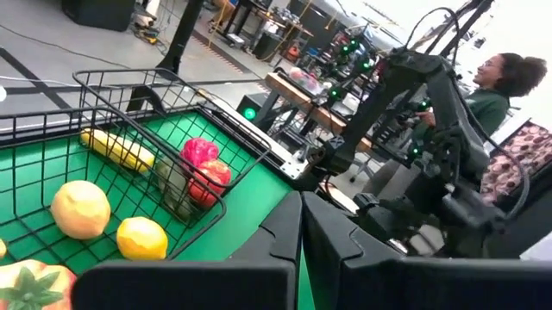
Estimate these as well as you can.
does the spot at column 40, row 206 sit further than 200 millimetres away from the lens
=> yes
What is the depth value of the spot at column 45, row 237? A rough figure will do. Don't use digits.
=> three hundred twenty-four millimetres
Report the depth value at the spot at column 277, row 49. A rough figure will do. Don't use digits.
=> five thousand four hundred eighty-four millimetres
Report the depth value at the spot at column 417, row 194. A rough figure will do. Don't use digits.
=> four hundred fifty-one millimetres
